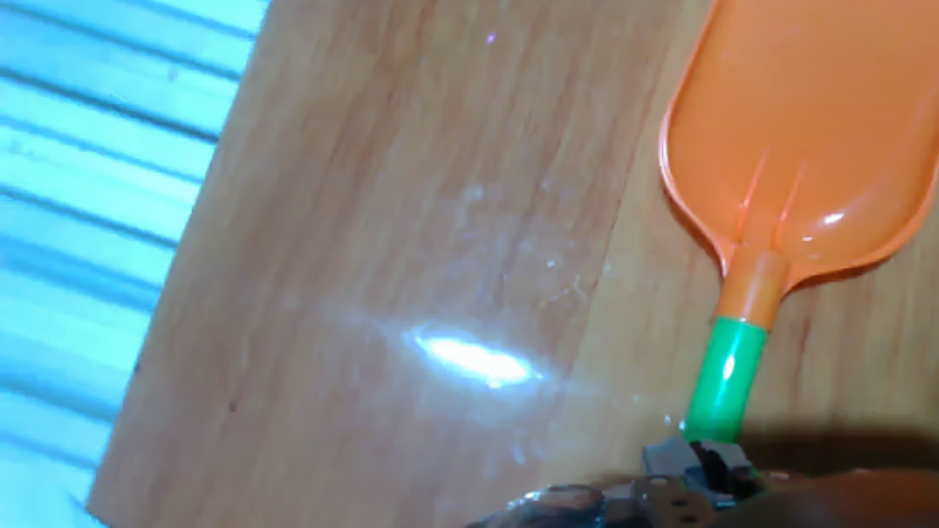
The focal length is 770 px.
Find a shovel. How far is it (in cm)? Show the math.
Position in the image: (808, 123)
Edges: (661, 172), (905, 241)
Apparent size = sqrt((905 - 661)^2 + (241 - 172)^2) = 254 px
Real size: about 8.8 cm
Distance from the camera = focal length * real size / apparent size = 770 * 8.8 / 254 = 26.7 cm
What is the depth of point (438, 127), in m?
0.309
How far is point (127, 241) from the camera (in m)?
0.304
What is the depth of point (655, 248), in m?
0.296
